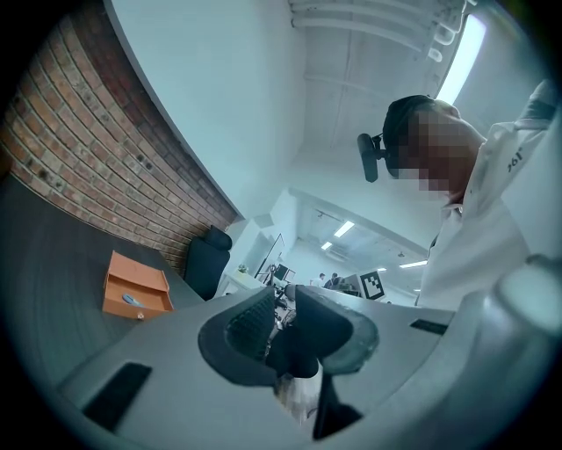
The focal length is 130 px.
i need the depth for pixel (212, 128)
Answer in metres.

Approximately 0.64m.

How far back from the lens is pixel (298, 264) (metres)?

Approximately 5.31m.

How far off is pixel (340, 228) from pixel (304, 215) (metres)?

Approximately 1.23m.

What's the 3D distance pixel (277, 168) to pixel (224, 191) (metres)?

Approximately 0.90m.

